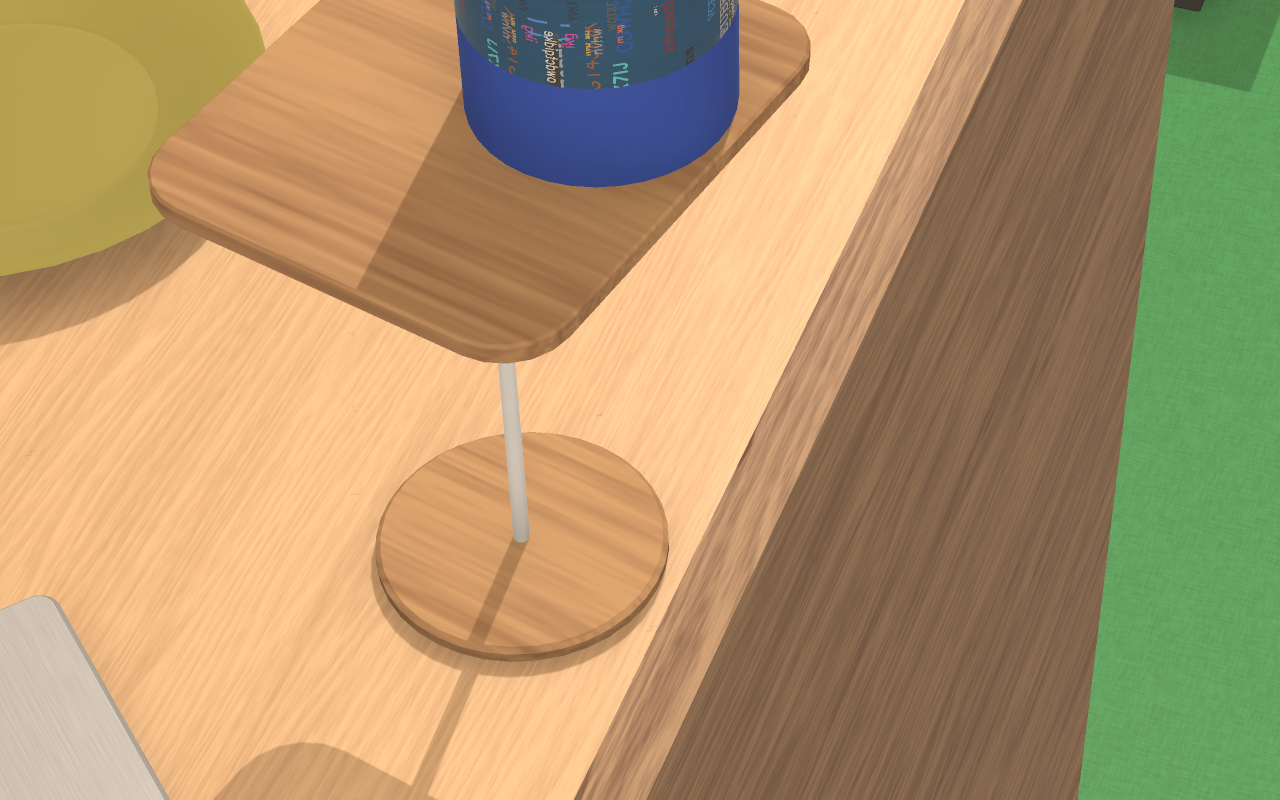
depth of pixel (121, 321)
1.24 meters
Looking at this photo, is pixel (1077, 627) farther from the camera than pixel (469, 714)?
yes
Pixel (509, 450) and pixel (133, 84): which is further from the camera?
pixel (133, 84)
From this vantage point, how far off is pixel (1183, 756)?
2.20 meters
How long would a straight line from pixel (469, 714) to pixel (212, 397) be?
0.19 meters
